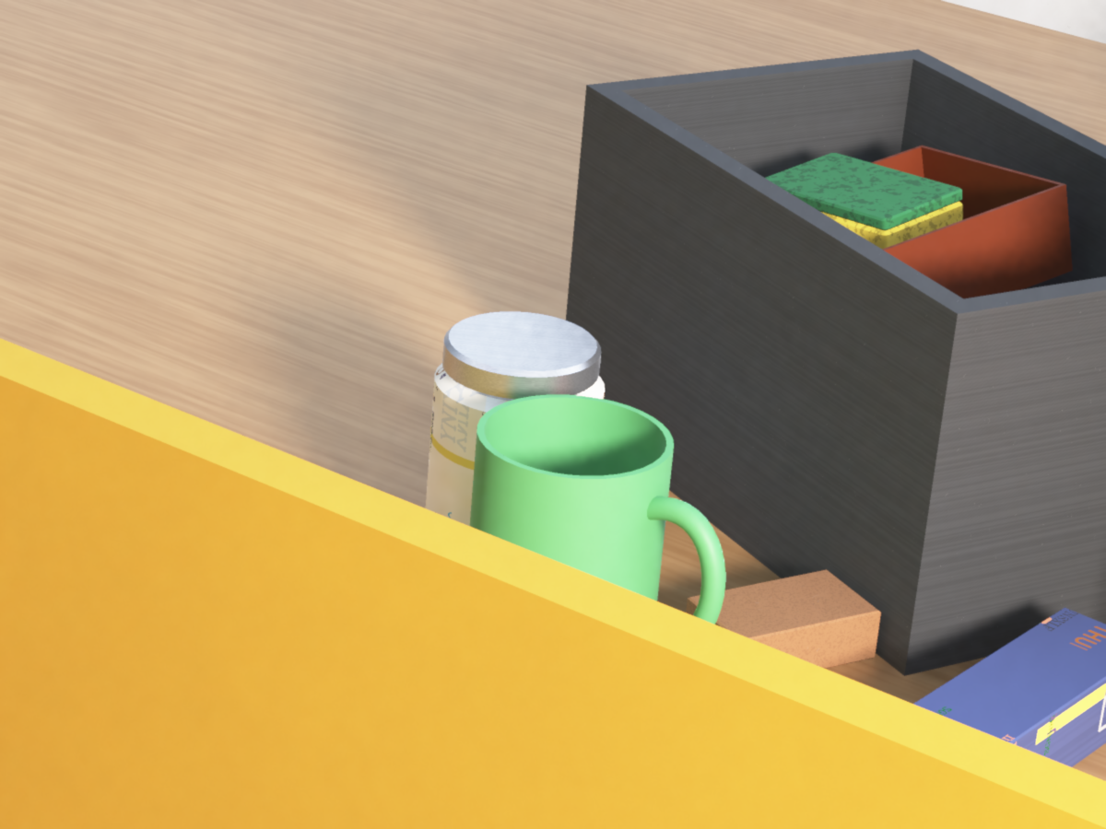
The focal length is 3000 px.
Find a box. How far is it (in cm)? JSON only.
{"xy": [803, 618], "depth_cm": 128.7}
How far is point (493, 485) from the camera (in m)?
1.235
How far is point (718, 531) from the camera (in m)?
1.410
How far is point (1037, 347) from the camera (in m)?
1.258
